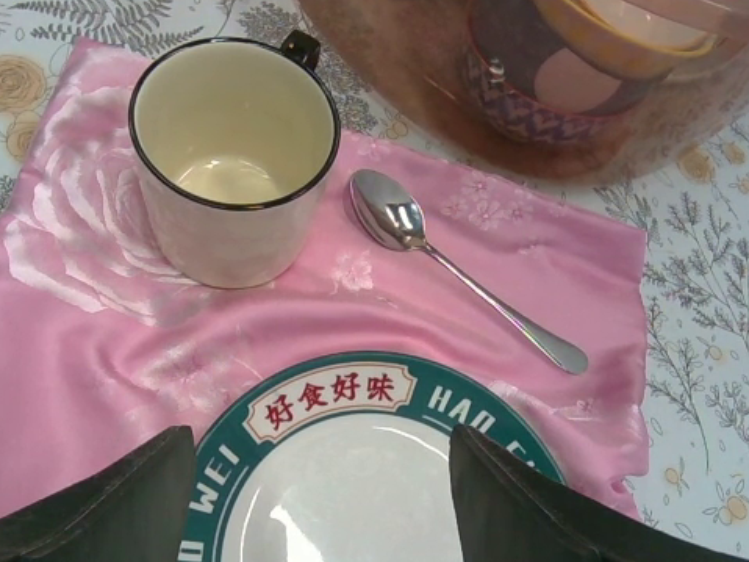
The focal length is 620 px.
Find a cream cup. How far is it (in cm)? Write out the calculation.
Pixel: (233, 116)
Edge pixels: (216, 38), (266, 281)
Span in pixels = √((266 - 216)² + (281 - 38)²) = 248 px
Actual span ≈ 11.1 cm
Distance from the camera = focal length · actual span / span in pixels = 620 · 11.1 / 248 = 27.8 cm
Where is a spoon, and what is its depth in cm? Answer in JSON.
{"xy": [385, 207], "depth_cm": 34.0}
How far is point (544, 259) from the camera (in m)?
0.359
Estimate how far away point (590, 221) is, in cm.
35.1
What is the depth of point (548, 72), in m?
0.312
